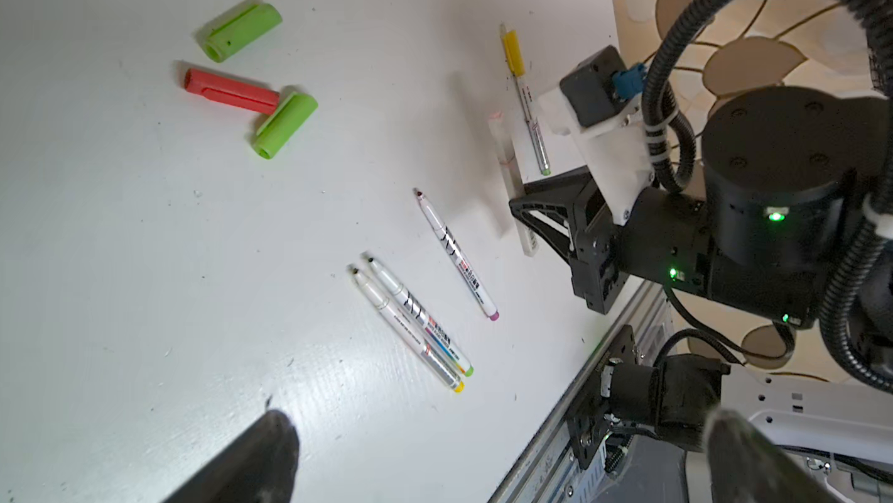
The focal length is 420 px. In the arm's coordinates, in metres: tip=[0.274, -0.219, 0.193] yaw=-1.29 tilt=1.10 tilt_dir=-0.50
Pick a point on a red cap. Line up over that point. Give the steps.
Red cap: pixel (222, 90)
Spot straight below the gripper: (202, 363)
Gap right in the picture ≈ -0.012 m, after correcting for the viewing angle (in raw pixels, the point is right of the landing spot)
Gap up in the picture ≈ 0.119 m
Picture right, in the arm's axes = (cos(yaw), sin(yaw)) = (cos(-1.29), sin(-1.29)) = (0.277, -0.961)
Picture up, in the arm's axes = (-sin(yaw), cos(yaw)) = (0.961, 0.277)
Move = gap right × picture right + gap up × picture up = -0.012 × (0.277, -0.961) + 0.119 × (0.961, 0.277) = (0.111, 0.044) m
New position = tip + move = (0.274, -0.219) + (0.111, 0.044) = (0.385, -0.175) m
Distance to move = √(0.111² + 0.044²) = 0.119 m
Lined up already (within 0.02 m)? 0.119 ≥ 0.02, so no
